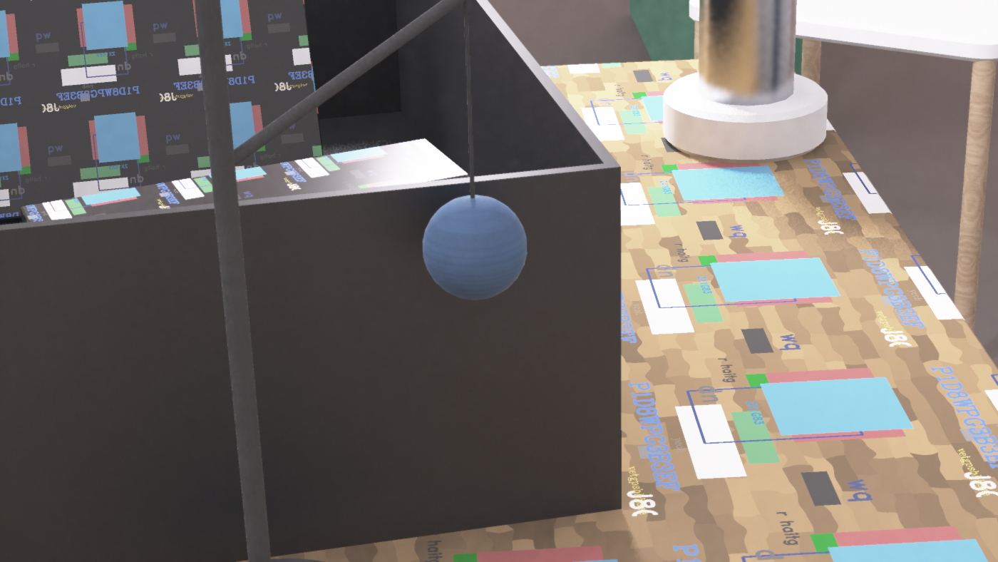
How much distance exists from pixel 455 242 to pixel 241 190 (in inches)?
5.97

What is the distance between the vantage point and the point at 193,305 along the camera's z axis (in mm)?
782

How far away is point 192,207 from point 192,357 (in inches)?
2.64

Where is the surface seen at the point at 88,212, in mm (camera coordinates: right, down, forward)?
(-184, -31, 831)

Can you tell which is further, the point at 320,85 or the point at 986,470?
the point at 320,85

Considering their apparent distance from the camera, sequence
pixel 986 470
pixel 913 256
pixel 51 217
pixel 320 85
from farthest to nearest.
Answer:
pixel 320 85 → pixel 913 256 → pixel 986 470 → pixel 51 217

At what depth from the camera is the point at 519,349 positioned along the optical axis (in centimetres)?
82.3

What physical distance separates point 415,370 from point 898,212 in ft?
7.472

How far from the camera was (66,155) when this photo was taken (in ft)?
3.736

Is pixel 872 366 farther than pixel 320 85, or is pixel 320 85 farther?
pixel 320 85

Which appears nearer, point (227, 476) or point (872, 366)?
point (227, 476)

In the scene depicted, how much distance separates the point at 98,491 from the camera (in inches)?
31.75

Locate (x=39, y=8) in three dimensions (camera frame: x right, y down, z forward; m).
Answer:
(-0.284, -0.169, 1.149)

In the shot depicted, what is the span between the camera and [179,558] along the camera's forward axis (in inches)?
32.60

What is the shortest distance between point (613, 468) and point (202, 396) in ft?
0.634

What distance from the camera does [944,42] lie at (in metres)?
2.293

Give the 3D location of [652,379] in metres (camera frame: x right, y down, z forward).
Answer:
(0.082, 0.052, 0.988)

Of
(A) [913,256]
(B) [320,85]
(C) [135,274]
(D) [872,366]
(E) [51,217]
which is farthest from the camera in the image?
(B) [320,85]

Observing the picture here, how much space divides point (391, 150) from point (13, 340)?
0.212 m

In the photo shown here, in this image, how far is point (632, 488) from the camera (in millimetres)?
885

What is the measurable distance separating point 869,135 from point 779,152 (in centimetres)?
210.4

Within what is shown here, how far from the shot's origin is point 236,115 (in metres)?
1.160

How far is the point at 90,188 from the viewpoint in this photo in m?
1.138
